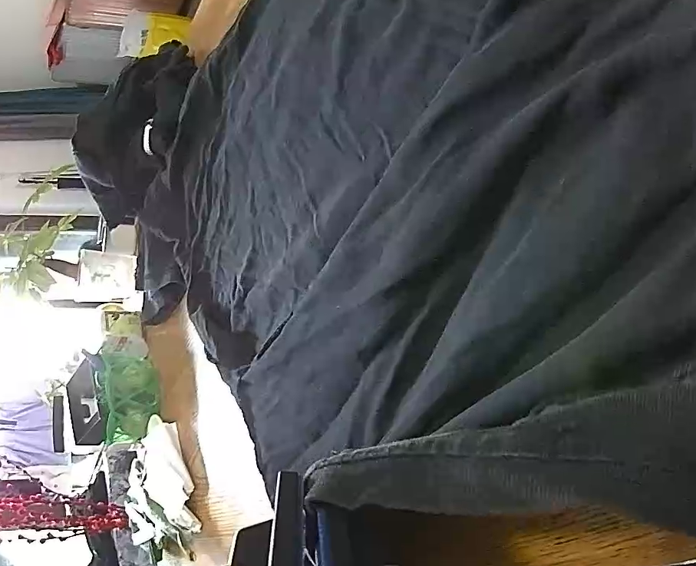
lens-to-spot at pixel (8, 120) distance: 230 cm
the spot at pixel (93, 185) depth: 52 cm
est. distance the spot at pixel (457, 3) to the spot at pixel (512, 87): 6 cm
